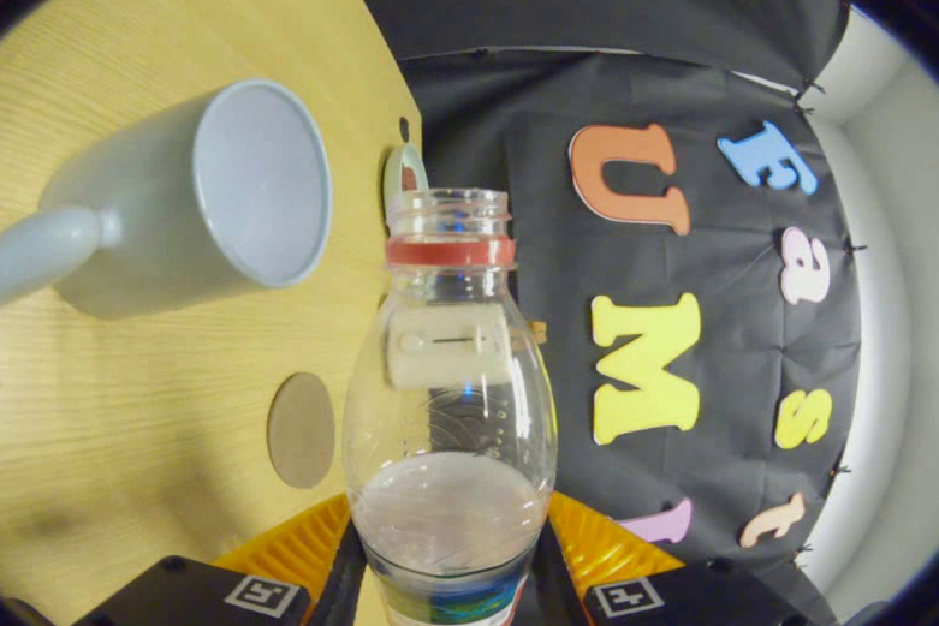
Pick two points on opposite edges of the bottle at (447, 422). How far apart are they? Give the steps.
Actual size ≈ 5.6 cm
Edge pixels: (344, 422), (554, 422)
Size in the image = 554 - 344 = 210 px
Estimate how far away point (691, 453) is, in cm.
79.3
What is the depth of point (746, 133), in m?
0.80
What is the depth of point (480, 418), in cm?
9.3
